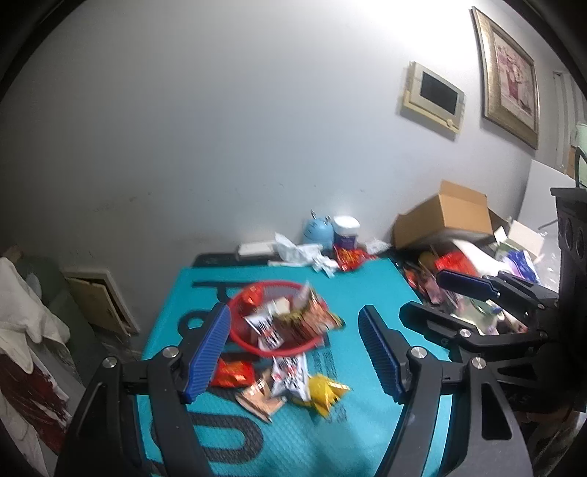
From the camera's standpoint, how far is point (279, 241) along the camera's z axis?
0.58 meters

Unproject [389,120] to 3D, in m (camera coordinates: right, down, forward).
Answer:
(0.268, -0.352, 0.507)

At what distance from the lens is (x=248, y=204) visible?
604mm

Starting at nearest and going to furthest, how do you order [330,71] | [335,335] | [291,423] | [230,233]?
[291,423]
[335,335]
[330,71]
[230,233]

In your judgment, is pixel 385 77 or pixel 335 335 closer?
pixel 335 335

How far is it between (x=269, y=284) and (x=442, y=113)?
0.68 metres

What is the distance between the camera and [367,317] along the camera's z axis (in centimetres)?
10.3

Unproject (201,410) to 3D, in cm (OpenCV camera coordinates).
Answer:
(-13.7, 24.4, 25.4)

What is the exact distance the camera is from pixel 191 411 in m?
0.25

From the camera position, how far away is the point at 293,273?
56.1cm

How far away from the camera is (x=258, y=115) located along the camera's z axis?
1.594ft

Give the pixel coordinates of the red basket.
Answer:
(256, 343)

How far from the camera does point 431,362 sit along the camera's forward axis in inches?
2.50

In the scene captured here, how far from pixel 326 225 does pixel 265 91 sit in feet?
1.27

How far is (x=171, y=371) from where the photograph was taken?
0.206ft

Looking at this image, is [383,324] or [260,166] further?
[260,166]

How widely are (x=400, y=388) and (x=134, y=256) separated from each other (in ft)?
2.74

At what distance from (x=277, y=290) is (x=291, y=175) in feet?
1.00
